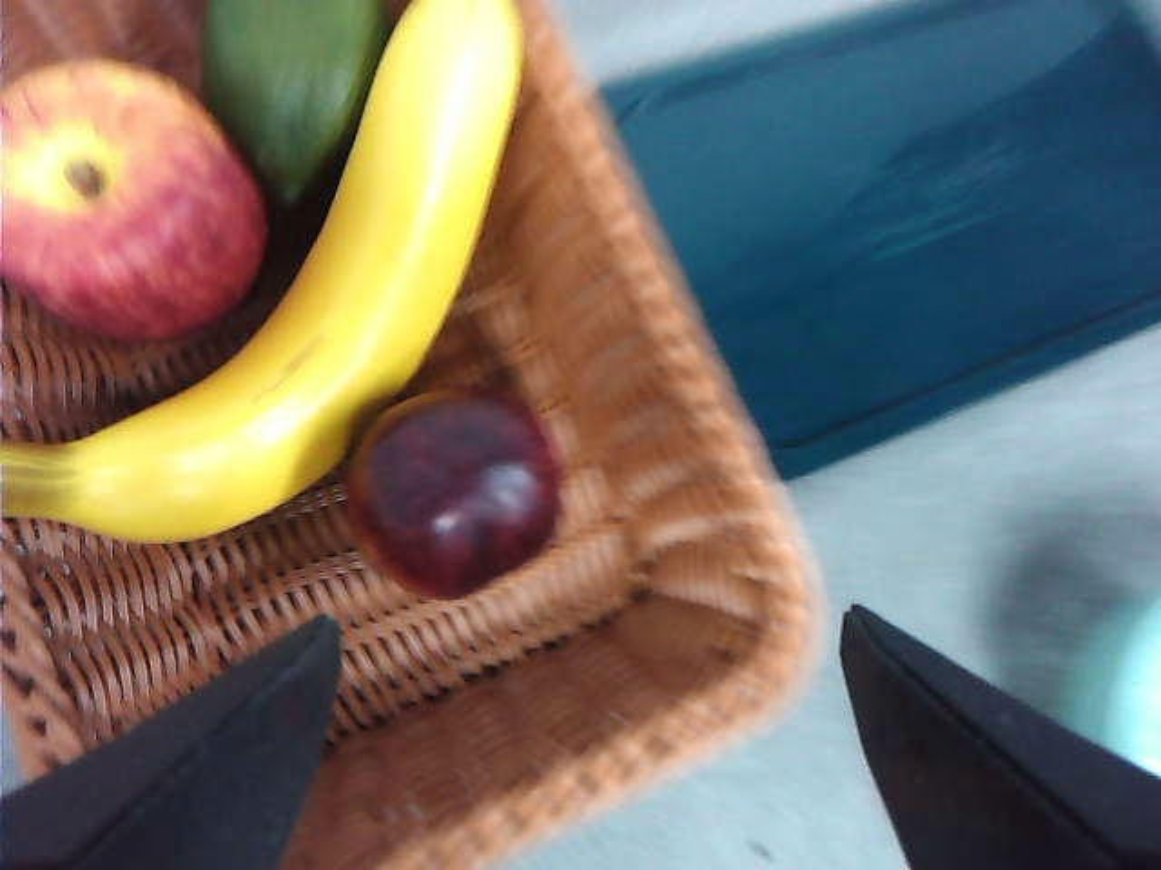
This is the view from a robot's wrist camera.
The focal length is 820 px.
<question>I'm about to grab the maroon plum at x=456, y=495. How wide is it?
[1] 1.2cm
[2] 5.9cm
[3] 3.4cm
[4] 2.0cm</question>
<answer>[2]</answer>
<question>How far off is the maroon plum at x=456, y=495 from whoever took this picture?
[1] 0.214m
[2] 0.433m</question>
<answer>[1]</answer>
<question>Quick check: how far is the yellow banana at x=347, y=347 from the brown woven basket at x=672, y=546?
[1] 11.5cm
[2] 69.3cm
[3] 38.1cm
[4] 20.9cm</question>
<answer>[1]</answer>
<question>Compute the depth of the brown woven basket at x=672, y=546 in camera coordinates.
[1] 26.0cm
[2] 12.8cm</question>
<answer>[1]</answer>
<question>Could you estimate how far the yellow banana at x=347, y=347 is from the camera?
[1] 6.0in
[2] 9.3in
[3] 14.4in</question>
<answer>[2]</answer>
